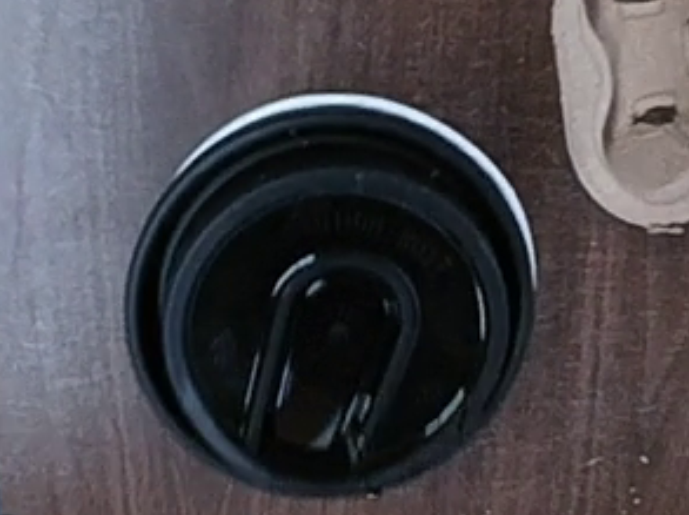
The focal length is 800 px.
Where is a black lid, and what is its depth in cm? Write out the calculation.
Position in the image: (332, 276)
Endpoints: (128, 295), (532, 295)
Apparent size = 532 − 128 = 404 px
Actual size ≈ 8.6 cm
Distance = focal length × actual size / apparent size = 800 × 8.6 / 404 = 17.0 cm
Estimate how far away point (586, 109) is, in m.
0.24
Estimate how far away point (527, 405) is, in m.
0.30
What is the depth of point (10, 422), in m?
0.29
